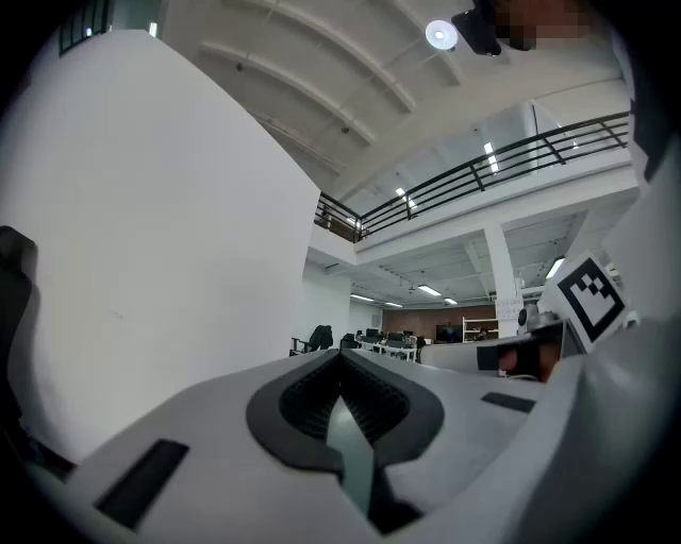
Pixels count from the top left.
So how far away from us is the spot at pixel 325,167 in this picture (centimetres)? 483.5 cm
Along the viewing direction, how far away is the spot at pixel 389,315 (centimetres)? 775.3 cm
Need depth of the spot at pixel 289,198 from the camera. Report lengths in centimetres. 86.3 cm
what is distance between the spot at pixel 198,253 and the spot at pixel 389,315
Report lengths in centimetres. 818.4 cm
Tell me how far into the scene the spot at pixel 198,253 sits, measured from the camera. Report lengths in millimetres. 516 mm
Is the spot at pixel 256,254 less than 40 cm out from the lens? nope
